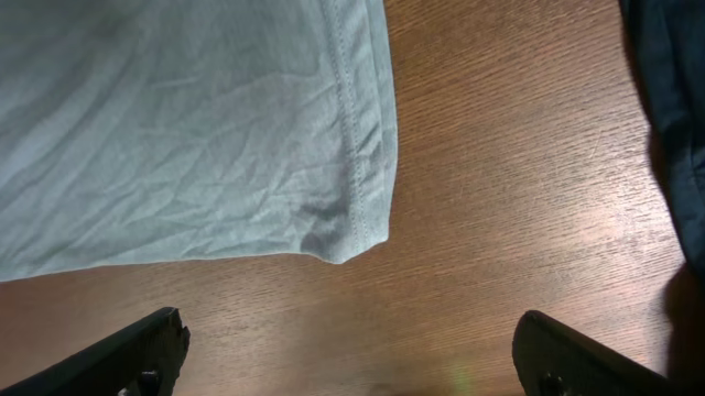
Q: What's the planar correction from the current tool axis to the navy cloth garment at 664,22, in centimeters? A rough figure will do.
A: 13 cm to the right, 8 cm up
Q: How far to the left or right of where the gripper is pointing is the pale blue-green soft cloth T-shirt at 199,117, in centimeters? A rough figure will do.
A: 9 cm to the left
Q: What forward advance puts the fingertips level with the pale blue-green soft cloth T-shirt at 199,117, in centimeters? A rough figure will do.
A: about 14 cm
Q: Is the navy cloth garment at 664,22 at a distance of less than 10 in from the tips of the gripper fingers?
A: yes
